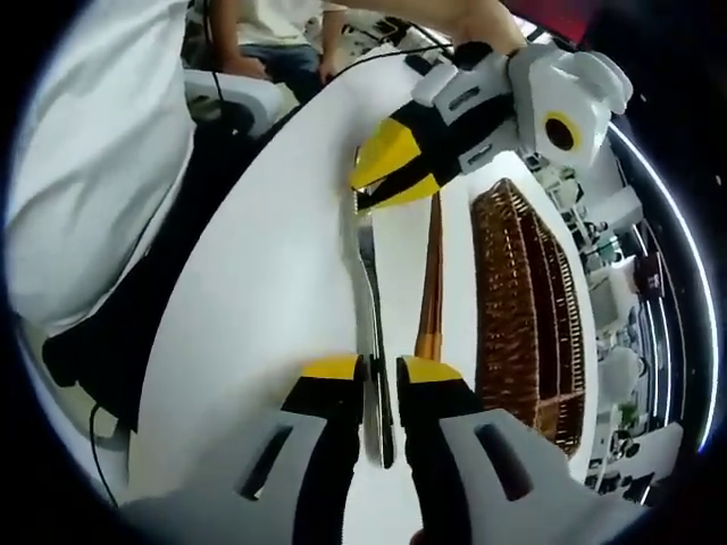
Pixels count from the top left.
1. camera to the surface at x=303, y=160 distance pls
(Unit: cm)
around 15.8 cm
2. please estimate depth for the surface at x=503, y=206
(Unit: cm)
around 23.2 cm
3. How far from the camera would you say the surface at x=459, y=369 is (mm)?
around 170 mm
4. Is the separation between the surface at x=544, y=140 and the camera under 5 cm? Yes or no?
no
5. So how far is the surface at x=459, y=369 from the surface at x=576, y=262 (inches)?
around 36.0 in
